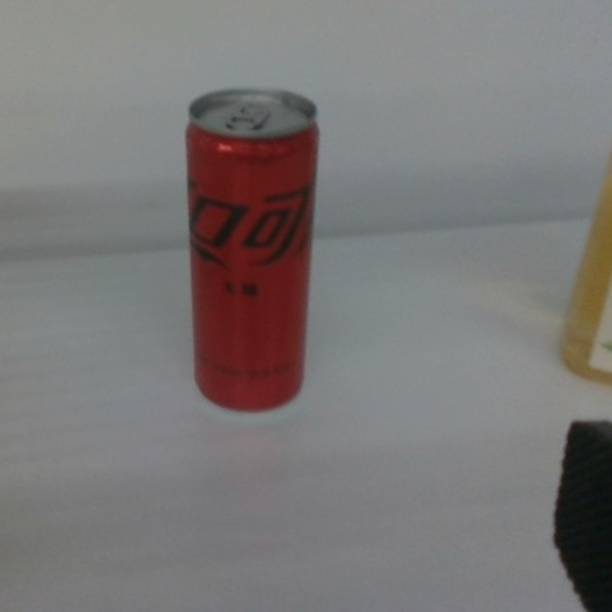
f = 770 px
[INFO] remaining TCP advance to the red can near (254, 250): 20.9 cm
